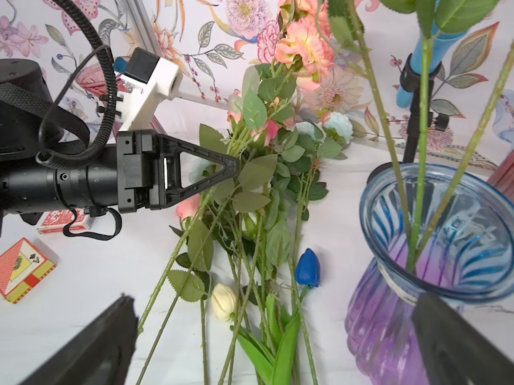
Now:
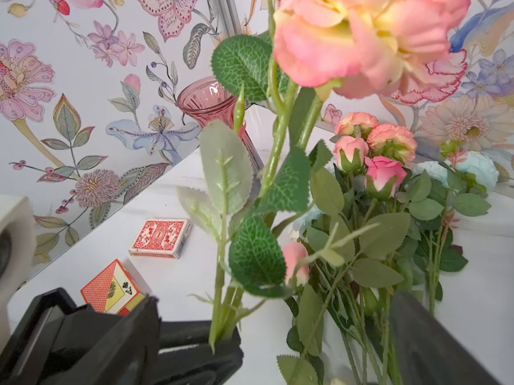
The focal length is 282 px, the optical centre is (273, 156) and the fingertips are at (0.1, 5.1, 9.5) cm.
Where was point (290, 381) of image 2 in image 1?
[179, 290]
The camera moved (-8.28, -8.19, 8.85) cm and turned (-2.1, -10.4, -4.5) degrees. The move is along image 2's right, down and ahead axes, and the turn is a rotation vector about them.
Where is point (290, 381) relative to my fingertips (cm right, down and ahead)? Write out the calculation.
In image 1: (179, 290)
Lens distortion: small
Corrected for the turn = (179, 290) rotated by (2.1, 10.4, 4.5) degrees = (225, 267)
Parallax in y = 267 - 381 = -114 px
Pixels from centre = 267 - 156 = 111 px
Depth = (focal length * move down - pixels from centre * move ahead) / parallax = (282 * (-8.19) - 111 * 8.85) / (-114) = (-2309.58 - 982.35) / (-114) = -3291.93 / (-114) = 28.9 cm
Right of the camera ~ 1.8 cm
Down from the camera ~ 21.5 cm
From the fingertips = (right, down, depth) - fingertips = (1.8, 21.5, 28.9) - (0.1, 5.1, 9.5) = (1.7, 16.4, 19.4) cm
If I closed now, would that point be between the fingertips? no
